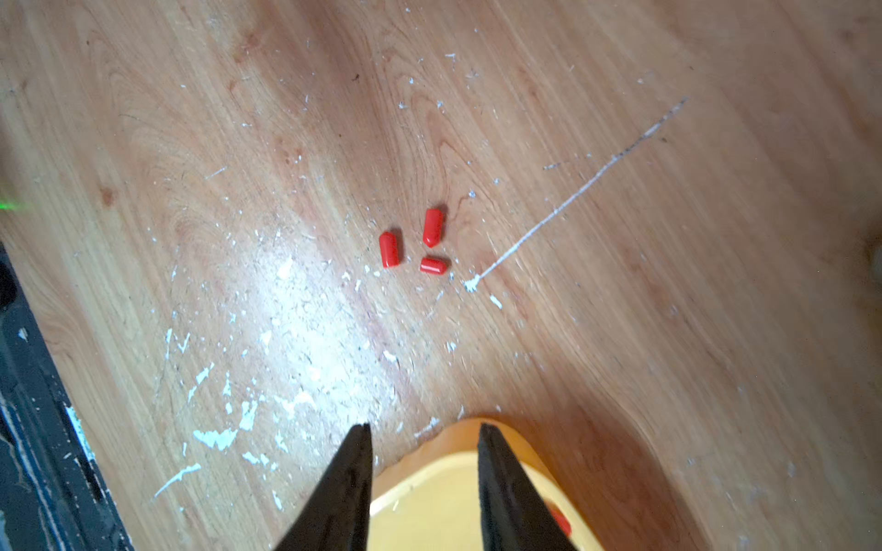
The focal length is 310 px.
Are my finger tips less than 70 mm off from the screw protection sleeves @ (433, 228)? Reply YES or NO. NO
